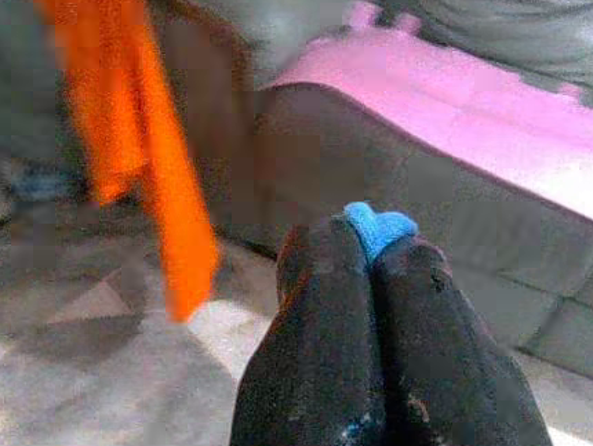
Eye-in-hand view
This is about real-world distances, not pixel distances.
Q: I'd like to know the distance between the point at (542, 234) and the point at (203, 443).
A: 22.3 in
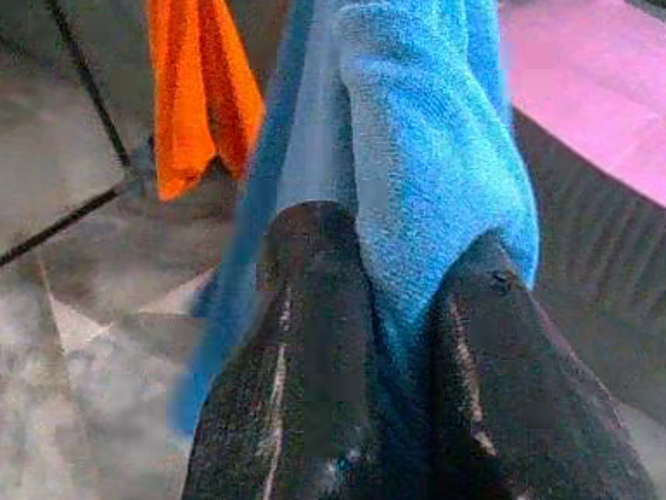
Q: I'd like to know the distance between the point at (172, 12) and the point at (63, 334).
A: 23.6 in
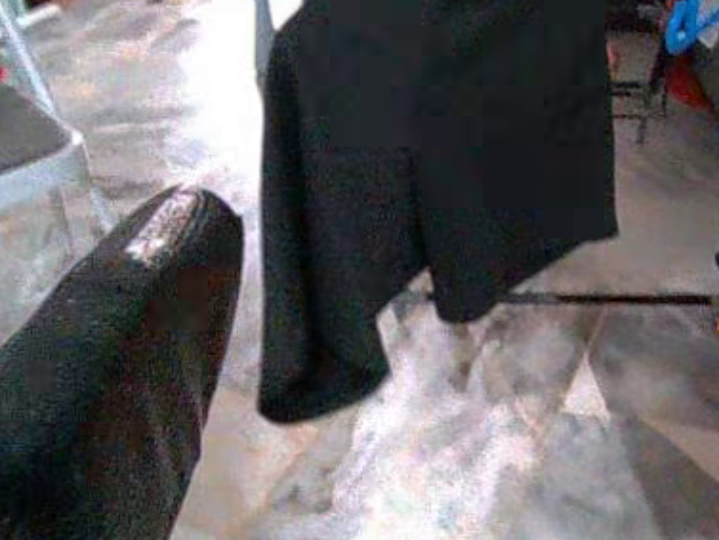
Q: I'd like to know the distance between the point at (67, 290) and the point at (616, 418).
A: 41.1 in
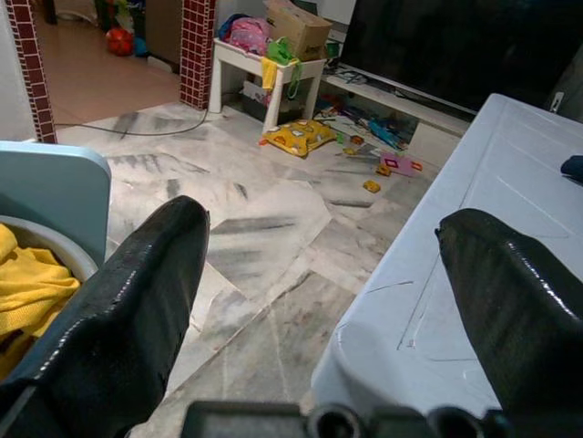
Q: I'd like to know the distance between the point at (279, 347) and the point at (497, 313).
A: 37.2 in
